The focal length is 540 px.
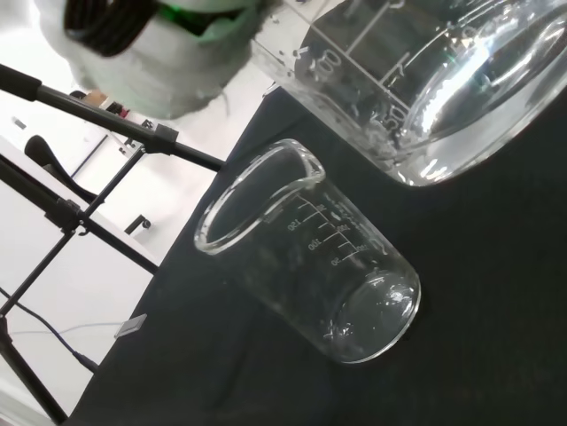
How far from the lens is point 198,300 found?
464 millimetres

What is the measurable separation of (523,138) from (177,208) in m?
2.337

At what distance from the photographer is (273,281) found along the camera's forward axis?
0.809 ft

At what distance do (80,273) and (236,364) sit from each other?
109.8cm

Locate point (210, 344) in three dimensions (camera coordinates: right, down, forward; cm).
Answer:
(-5.5, 9.5, 39.3)

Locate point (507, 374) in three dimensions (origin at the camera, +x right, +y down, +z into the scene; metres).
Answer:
(0.084, 0.061, 0.208)

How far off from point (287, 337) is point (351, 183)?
5.41 inches

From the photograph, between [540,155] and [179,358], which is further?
[179,358]

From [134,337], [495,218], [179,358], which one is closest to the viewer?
[495,218]

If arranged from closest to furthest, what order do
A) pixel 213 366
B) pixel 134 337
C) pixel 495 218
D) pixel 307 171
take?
1. pixel 307 171
2. pixel 495 218
3. pixel 213 366
4. pixel 134 337

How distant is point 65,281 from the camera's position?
1.321 meters

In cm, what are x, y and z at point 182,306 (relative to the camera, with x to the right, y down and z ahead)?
(-9.1, 8.2, 47.8)

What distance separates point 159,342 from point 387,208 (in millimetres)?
236

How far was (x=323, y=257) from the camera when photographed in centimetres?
24.8

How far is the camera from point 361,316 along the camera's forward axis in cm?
26.0

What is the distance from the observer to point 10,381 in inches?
46.52

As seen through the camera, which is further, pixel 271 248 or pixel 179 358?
pixel 179 358

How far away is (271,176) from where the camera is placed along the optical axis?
279 millimetres

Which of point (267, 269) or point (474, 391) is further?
point (267, 269)

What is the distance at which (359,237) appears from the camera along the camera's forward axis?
0.835ft

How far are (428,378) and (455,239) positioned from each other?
0.263 ft

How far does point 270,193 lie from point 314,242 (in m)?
0.053

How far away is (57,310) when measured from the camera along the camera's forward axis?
4.303 ft
